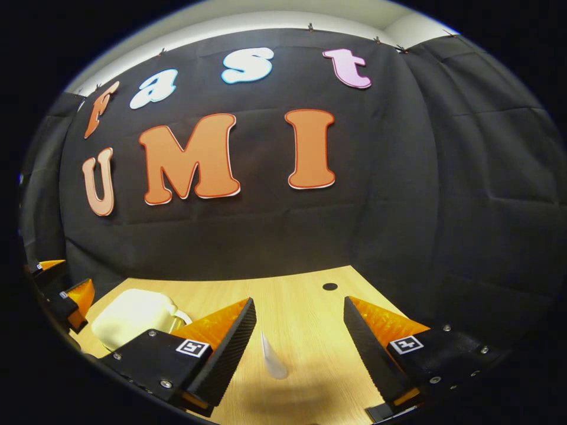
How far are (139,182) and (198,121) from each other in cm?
32.4

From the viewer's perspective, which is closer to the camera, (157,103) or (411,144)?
(157,103)

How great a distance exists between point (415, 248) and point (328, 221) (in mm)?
400

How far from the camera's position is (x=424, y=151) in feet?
1.825

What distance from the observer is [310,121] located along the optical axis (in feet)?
1.926

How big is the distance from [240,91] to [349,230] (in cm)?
73.0

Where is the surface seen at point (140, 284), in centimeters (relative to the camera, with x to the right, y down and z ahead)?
(-69.3, 38.1, 64.8)

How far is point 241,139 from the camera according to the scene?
564 millimetres

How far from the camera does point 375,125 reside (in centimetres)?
63.5

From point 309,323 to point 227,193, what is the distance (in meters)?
0.511

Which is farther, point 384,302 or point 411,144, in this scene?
point 411,144

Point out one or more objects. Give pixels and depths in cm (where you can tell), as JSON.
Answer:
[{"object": "wooden table", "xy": [305, 330], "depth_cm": 39.7}, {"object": "tube", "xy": [272, 357]}, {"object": "suitcase", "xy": [133, 319]}]

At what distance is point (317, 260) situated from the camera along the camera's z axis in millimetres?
752

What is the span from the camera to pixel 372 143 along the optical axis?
2.151ft

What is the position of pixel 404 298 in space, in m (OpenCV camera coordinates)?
(0.557, 0.455, 0.662)

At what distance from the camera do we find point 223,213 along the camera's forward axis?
62.8cm

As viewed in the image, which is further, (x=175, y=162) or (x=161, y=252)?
(x=161, y=252)

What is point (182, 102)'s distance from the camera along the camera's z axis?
47.9 centimetres
